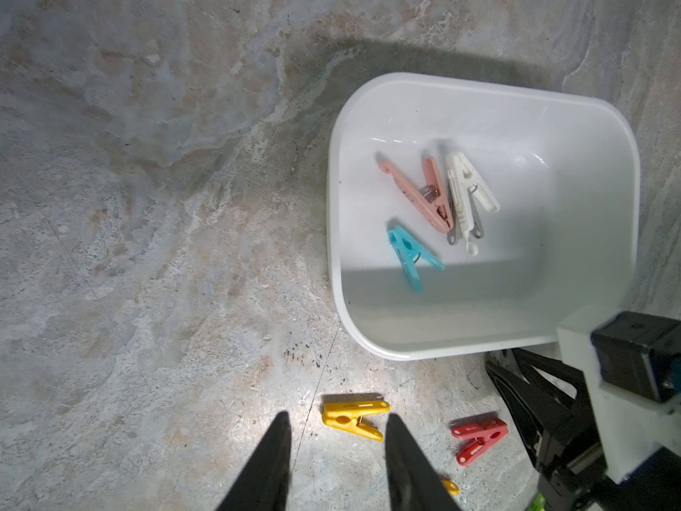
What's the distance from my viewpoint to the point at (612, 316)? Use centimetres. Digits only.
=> 16.8
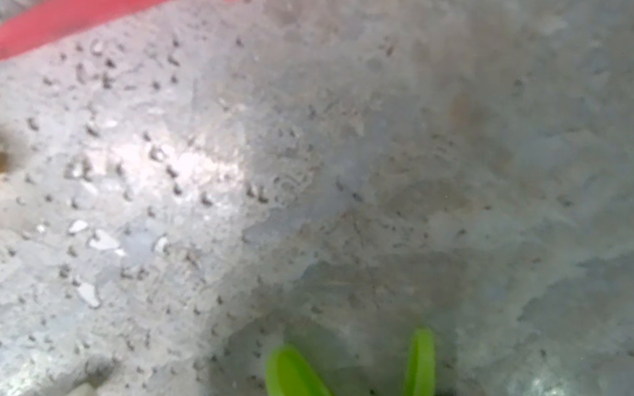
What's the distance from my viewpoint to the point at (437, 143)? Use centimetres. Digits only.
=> 7.8
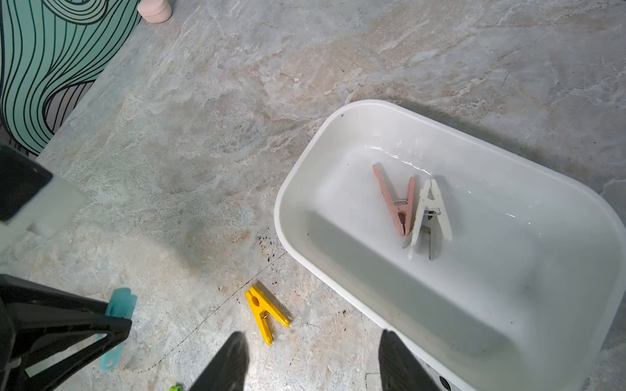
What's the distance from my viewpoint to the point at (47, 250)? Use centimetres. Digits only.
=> 35.7
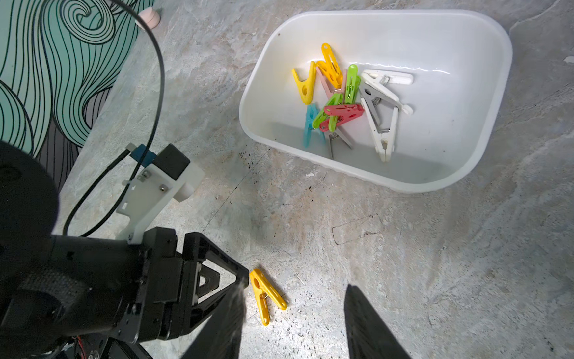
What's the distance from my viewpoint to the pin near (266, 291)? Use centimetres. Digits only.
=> 25.7
